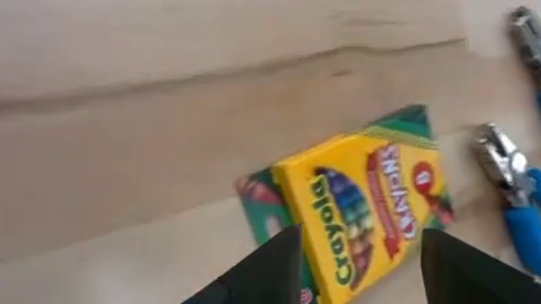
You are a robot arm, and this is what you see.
The distance between the lens and the box at (x=358, y=225) is 8 in.
Between the spot at (x=55, y=184) and the spot at (x=385, y=182), the lens is nearest to the spot at (x=55, y=184).
Given the spot at (x=403, y=257) and the spot at (x=487, y=277), the farther one from the lens is the spot at (x=403, y=257).
